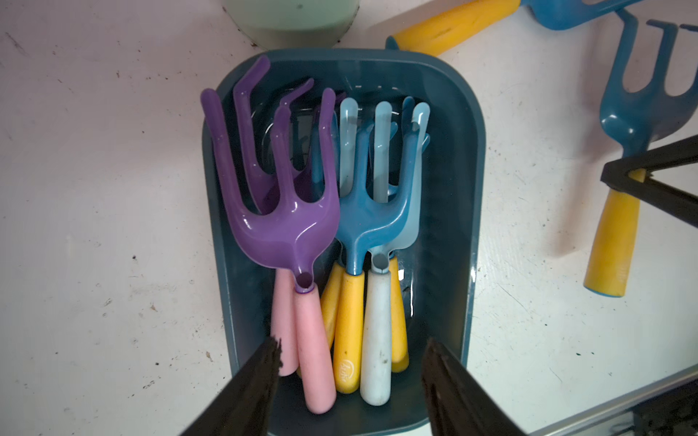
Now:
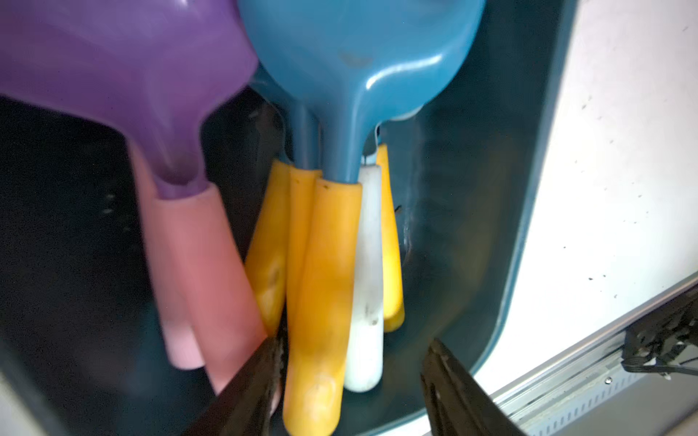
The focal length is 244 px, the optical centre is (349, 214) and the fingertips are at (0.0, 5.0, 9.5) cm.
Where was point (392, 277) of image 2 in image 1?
[399, 336]
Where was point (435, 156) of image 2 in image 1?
[427, 259]
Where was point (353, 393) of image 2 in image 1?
[370, 406]
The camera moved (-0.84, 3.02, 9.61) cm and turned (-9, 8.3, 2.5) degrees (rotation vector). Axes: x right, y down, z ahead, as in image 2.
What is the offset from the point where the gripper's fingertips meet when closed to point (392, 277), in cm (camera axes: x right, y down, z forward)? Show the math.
In image 1: (399, 336)
Lens distortion: small
Without the rotation = (399, 336) rotated by (9, -8.3, -2.5) degrees = (365, 288)
Parallax in x = 365 - 392 = -27 px
Pixels from centre = 365 - 349 = 16 px
Depth = (focal length * move right - pixels from centre * move ahead) / parallax = (244 * (-0.84) - 16 * 9.61) / (-27) = (-204.96 - 153.76) / (-27) = -358.72 / (-27) = 13.3 cm
Right of the camera: about 2.3 cm
Down from the camera: about 3.2 cm
From the fingertips = (right, down, depth) - fingertips = (2.3, 3.2, 13.3) - (0.0, 5.0, 9.5) = (2.3, -1.8, 3.8) cm
If I closed now, would that point be between the fingertips? no
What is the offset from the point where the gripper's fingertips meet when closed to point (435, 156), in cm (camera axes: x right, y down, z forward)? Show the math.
In image 1: (427, 259)
Lens distortion: small, but non-square pixels can throw off triangulation
Depth by eye: about 13.1 cm
Right of the camera: about 4.6 cm
Down from the camera: about -2.9 cm
From the fingertips = (right, down, depth) - fingertips = (4.6, -2.9, 13.1) - (0.0, 5.0, 9.5) = (4.6, -7.9, 3.6) cm
If I closed now, would that point be between the fingertips? no
